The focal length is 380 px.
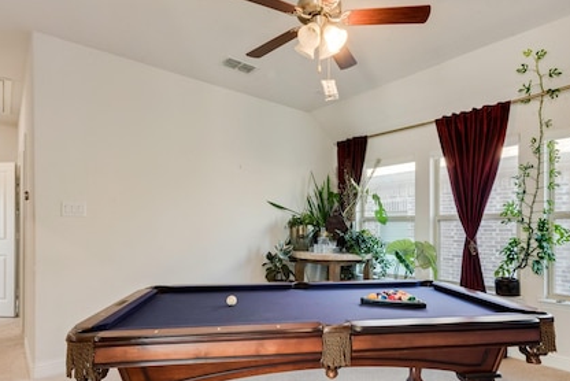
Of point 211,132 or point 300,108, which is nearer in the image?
point 211,132

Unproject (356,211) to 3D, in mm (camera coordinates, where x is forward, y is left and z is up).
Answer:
(5028, -984, -305)

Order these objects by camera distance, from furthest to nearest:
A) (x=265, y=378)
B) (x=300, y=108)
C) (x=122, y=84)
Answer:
(x=300, y=108), (x=122, y=84), (x=265, y=378)

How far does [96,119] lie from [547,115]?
3.93 metres

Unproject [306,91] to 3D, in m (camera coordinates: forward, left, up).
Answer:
(4.38, -0.26, 1.11)

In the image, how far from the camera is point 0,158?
18.9ft

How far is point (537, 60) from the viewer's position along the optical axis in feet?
10.1

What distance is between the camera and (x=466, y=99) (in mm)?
3703

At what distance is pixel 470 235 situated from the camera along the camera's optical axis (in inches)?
142

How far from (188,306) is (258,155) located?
9.27ft

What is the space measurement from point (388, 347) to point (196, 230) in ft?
9.37

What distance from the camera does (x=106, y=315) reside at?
1.61m

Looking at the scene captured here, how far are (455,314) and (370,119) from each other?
3283mm

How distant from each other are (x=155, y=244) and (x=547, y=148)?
369 cm

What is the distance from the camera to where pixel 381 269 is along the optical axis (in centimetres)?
437

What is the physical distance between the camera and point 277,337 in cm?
145

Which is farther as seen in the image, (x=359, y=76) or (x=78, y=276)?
(x=359, y=76)

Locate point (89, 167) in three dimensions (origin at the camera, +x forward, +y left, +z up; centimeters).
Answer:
(336, 167, 18)

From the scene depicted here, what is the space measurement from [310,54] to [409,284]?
1592 millimetres

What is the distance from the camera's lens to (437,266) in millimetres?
4061

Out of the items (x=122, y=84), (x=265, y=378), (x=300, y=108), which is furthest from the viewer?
(x=300, y=108)

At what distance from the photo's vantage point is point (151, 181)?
3714mm

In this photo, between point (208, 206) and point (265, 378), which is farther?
point (208, 206)
